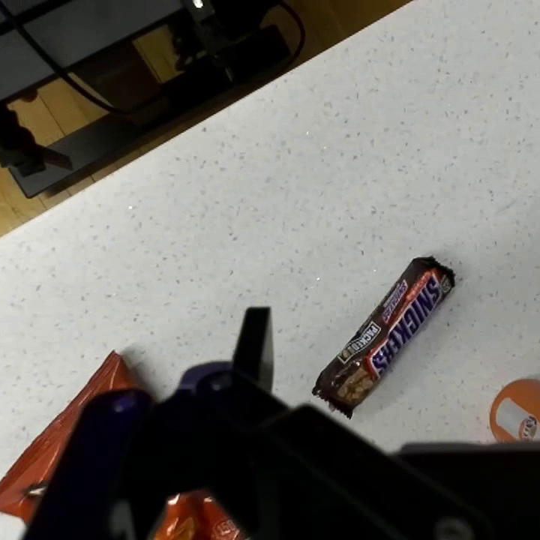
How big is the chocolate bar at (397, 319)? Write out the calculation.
Actual span ≈ 12.1 cm
Opposite edges: (329, 403), (441, 265)
Span in the image = √((441 − 329)² + (403 − 265)²) = 178 px
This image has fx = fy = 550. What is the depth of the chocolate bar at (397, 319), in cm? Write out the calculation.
Distance = focal length × actual span / span in the image = 550 × 12.1 / 178 = 37.4 cm
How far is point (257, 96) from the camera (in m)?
0.376
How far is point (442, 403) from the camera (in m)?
0.417
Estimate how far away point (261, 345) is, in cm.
13.3
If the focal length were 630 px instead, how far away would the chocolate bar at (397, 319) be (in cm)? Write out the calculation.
Distance = focal length × actual span / span in the image = 630 × 12.1 / 178 = 42.8 cm
